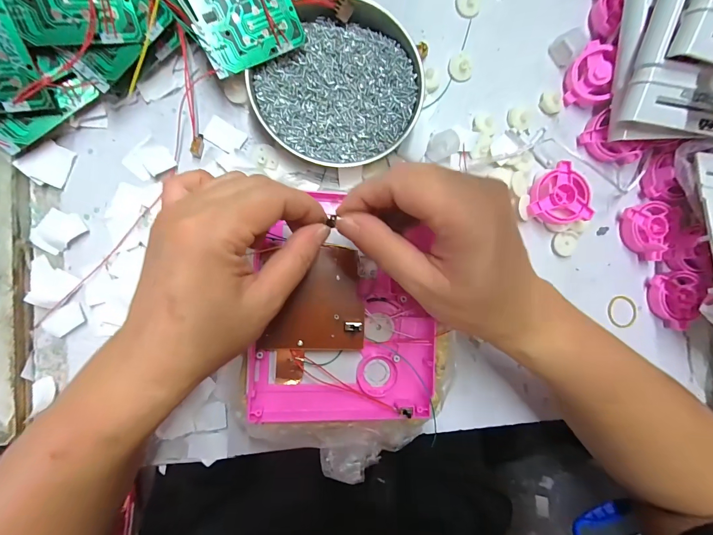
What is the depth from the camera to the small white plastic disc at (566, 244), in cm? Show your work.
Edge pixels: (551, 243), (578, 243)
Actual size across the view ≈ 2.5 cm
Size in pixels = 578 - 551 = 27 px
Focal length ≈ 330 px
Distance = focal length * actual size / size in pixels = 330 * 2.5 / 27 = 30.6 cm
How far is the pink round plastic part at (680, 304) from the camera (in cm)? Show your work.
Edge pixels: (646, 295), (706, 295)
Actual size across the view ≈ 5.7 cm
Size in pixels = 706 - 646 = 60 px
Distance = focal length * actual size / size in pixels = 330 * 5.7 / 60 = 31.4 cm
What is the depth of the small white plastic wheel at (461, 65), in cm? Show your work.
Edge pixels: (460, 52), (460, 82)
Actual size across the view ≈ 2.7 cm
Size in pixels = 82 - 52 = 30 px
Distance = focal length * actual size / size in pixels = 330 * 2.7 / 30 = 29.7 cm
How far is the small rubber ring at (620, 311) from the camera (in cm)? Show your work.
Edge pixels: (622, 295), (622, 328)
Actual size across the view ≈ 3.2 cm
Size in pixels = 328 - 295 = 33 px
Distance = focal length * actual size / size in pixels = 330 * 3.2 / 33 = 32.0 cm
